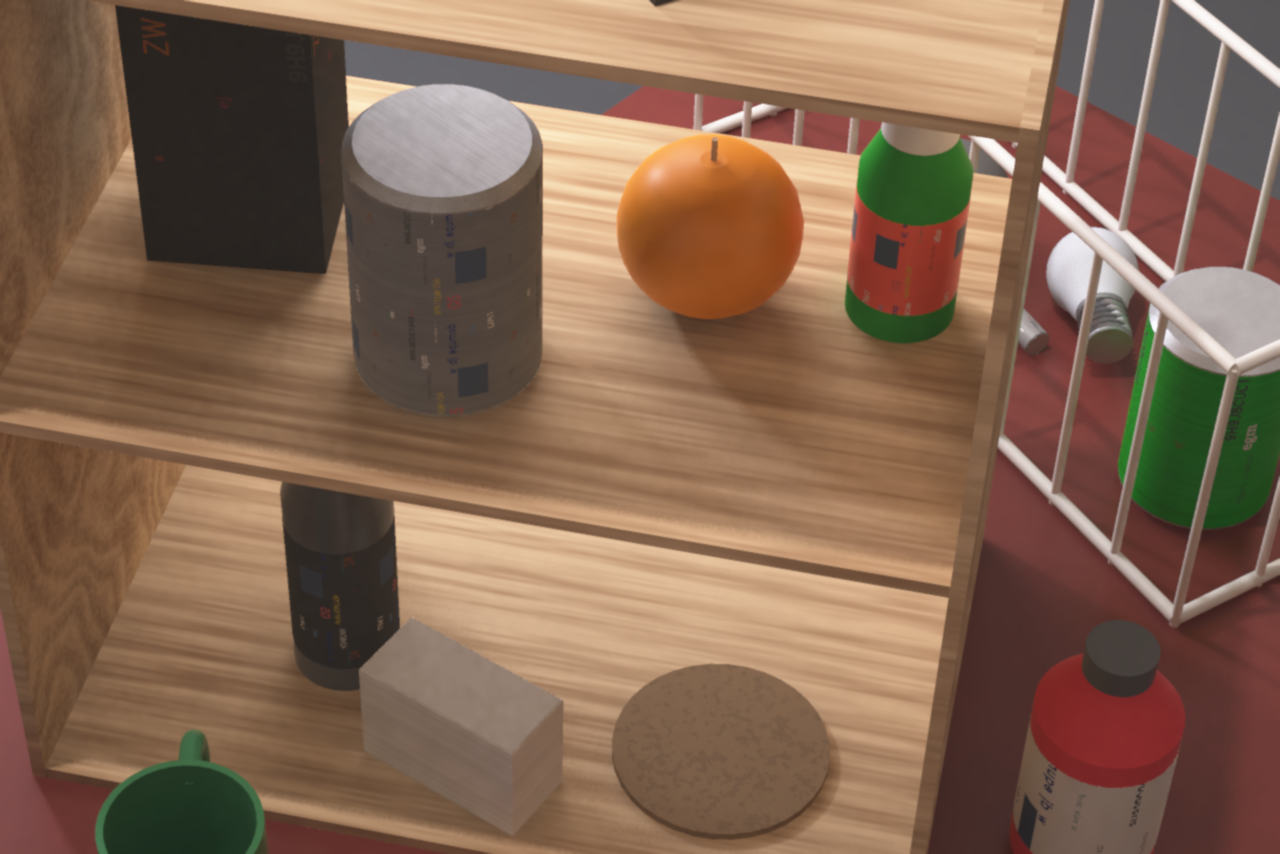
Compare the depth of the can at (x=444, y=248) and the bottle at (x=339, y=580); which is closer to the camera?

the can

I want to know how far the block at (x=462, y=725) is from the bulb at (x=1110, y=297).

roughly 0.44 metres

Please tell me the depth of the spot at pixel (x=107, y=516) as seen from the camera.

roughly 1.27 metres

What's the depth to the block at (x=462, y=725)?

roughly 1.19 metres

